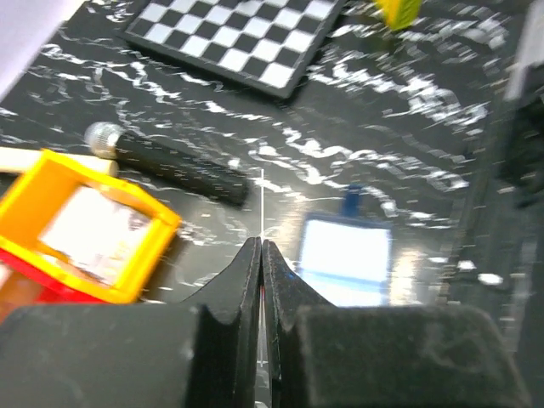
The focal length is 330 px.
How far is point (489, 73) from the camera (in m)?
0.477
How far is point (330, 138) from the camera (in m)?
0.459
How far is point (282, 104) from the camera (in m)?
0.486
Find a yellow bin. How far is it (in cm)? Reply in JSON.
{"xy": [36, 195], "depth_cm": 39.9}
